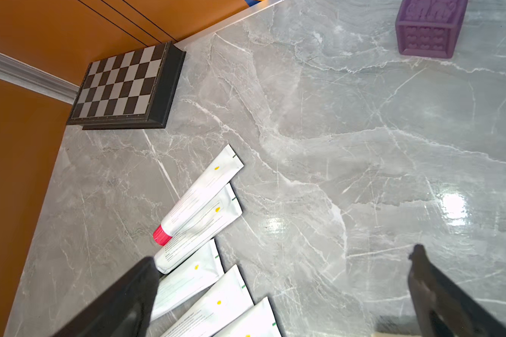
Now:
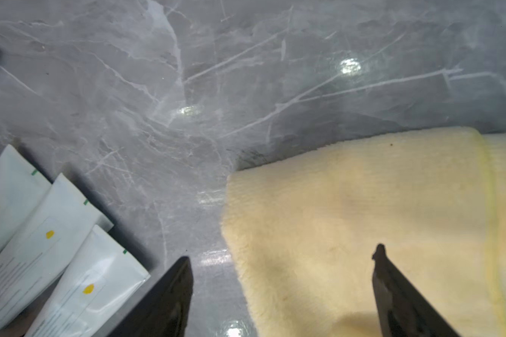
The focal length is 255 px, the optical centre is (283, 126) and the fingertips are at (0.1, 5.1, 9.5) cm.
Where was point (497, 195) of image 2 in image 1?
out of view
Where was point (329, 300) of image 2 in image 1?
out of view
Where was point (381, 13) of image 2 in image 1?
[483, 252]
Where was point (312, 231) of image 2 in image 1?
out of view
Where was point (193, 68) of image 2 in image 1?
[353, 250]
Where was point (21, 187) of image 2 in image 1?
[234, 294]
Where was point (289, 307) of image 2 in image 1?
out of view
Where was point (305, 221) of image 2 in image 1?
out of view
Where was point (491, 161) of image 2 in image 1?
out of view
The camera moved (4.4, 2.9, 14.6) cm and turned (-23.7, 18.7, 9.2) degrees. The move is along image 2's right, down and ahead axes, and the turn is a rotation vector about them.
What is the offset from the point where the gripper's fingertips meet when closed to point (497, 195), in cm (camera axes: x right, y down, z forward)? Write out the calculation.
Match in image 1: out of view, so can't triangulate
Estimated depth: about 11.3 cm
Right of the camera: about 9.5 cm
Down from the camera: about 2.9 cm
Offset = (right, down, depth) - fingertips = (9.5, 2.9, 11.3) - (0.1, 5.1, 9.5) = (9.4, -2.2, 1.8) cm
If I closed now, would that point be between the fingertips? no
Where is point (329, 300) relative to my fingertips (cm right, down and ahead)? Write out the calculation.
Match in image 1: out of view, so can't triangulate
Estimated depth: about 14.0 cm
Right of the camera: about 2.5 cm
Down from the camera: about 8.9 cm
Offset = (right, down, depth) - fingertips = (2.5, 8.9, 14.0) - (0.1, 5.1, 9.5) = (2.4, 3.8, 4.5) cm
If I closed now, would that point be between the fingertips? no
